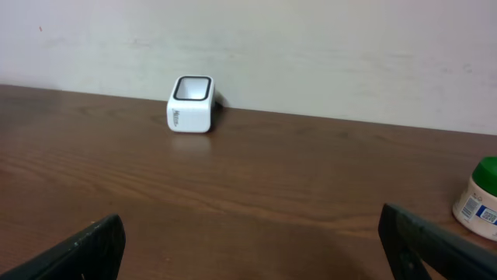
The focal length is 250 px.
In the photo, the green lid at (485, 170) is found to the right of the gripper.
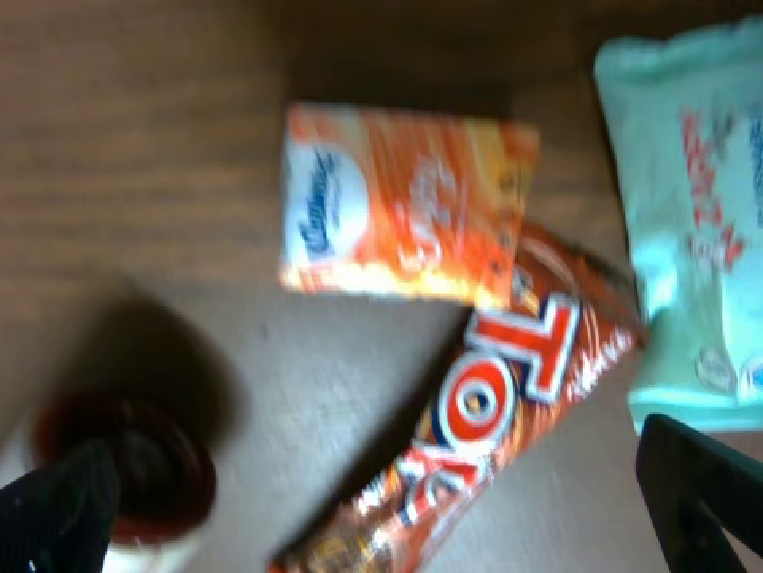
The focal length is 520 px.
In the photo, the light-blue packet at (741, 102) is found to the right of the gripper.
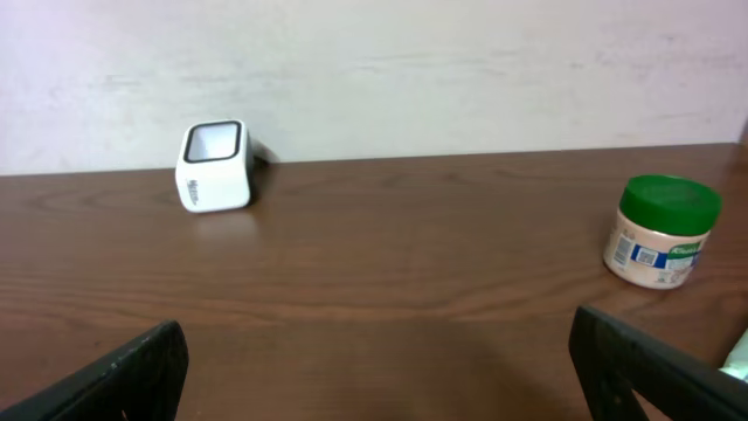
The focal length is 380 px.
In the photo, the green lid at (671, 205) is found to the right of the gripper.
